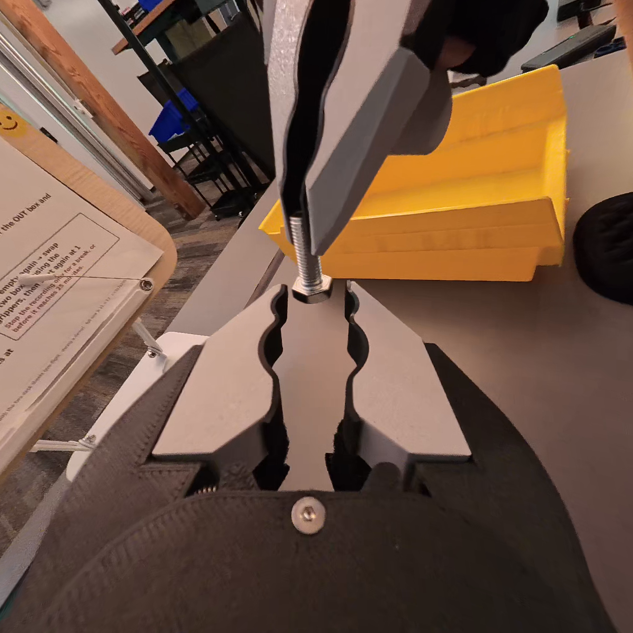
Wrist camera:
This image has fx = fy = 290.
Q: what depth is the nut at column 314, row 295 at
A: About 12.7 centimetres from the camera.
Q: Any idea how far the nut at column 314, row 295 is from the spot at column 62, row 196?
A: About 30.7 centimetres.
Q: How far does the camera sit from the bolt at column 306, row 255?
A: Close to 11.9 centimetres.
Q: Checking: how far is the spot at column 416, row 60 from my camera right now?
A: 7.2 centimetres.
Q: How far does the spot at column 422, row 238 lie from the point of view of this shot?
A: Approximately 26.9 centimetres.
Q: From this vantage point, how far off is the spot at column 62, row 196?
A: 28.0 centimetres from the camera.
